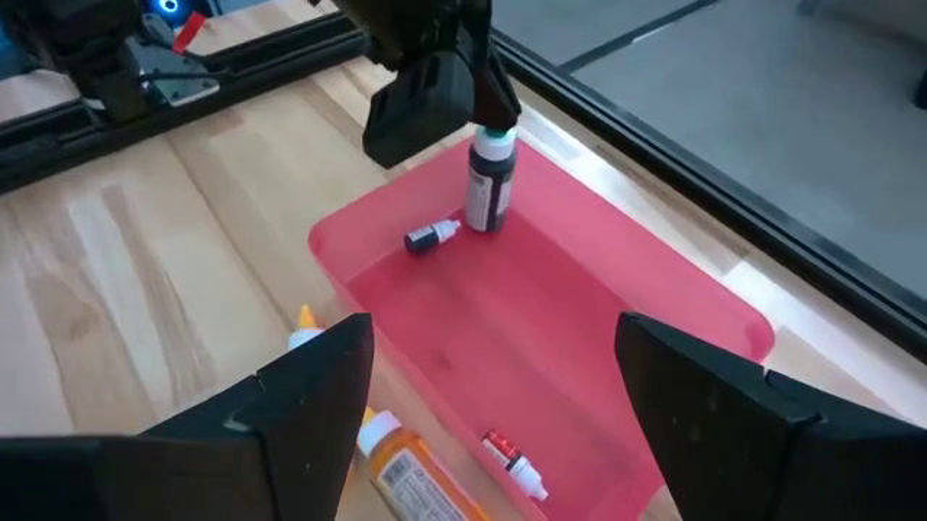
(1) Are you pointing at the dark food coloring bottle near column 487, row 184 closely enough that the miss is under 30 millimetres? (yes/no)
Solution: yes
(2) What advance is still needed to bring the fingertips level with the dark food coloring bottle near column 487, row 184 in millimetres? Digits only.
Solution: 255
